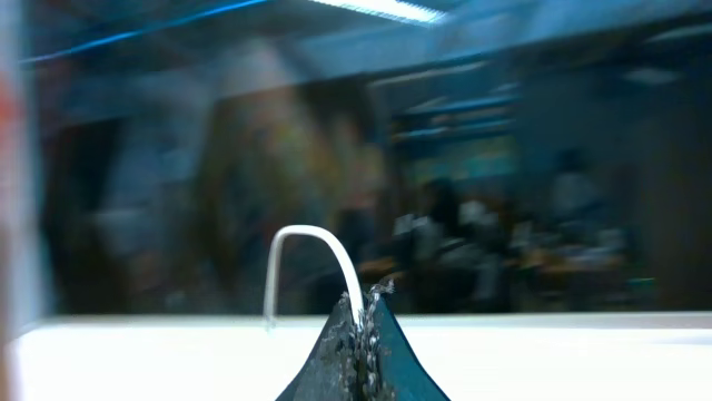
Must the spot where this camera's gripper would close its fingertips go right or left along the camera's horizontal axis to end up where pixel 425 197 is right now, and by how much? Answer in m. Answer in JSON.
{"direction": "right", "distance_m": 0.147}

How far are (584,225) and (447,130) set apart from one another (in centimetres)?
31.1

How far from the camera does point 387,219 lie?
0.746 metres

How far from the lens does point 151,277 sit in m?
0.897

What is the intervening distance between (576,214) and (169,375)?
0.819 meters

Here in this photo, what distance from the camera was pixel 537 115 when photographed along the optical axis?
683mm

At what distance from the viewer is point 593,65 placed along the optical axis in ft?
2.168

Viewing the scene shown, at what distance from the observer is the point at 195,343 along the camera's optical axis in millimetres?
755

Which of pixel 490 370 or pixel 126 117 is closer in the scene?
pixel 490 370

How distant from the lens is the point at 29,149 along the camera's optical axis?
0.930 meters

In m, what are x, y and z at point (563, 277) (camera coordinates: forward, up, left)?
(0.679, -0.149, -0.399)

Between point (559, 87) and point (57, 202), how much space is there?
1.233 m

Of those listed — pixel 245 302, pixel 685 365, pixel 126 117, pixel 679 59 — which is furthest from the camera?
pixel 126 117

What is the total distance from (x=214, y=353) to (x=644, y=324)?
76.8 centimetres

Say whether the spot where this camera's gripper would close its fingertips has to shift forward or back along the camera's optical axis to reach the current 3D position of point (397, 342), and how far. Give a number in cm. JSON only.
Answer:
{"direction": "back", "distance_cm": 2.4}

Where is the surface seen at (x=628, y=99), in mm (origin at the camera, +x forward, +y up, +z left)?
(654, 181, -504)

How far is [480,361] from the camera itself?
0.556 m

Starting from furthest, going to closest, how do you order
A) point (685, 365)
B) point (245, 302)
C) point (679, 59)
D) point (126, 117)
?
1. point (126, 117)
2. point (245, 302)
3. point (679, 59)
4. point (685, 365)

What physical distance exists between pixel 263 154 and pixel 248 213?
0.138 m

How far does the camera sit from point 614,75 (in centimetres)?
65.6

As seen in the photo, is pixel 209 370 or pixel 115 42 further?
pixel 115 42

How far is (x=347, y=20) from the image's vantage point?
29.37 inches

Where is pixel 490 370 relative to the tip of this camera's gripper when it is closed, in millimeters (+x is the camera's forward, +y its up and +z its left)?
(441, -221, -205)

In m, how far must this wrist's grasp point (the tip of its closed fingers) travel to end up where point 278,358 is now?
0.642

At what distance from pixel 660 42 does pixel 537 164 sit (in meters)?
0.293

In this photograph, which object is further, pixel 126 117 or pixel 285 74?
pixel 126 117

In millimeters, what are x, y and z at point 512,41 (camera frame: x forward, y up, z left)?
(685, 300, -305)
